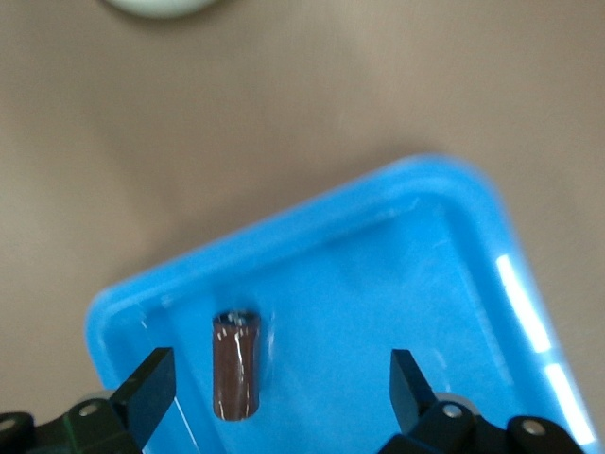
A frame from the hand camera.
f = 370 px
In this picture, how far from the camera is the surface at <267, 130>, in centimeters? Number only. 22.2
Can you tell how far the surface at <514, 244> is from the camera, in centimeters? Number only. 16.9
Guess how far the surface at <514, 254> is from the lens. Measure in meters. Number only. 0.170
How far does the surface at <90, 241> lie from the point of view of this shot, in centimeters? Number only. 26.4
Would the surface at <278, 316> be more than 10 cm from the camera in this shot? yes
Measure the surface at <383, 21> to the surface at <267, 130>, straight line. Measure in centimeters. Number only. 8.7
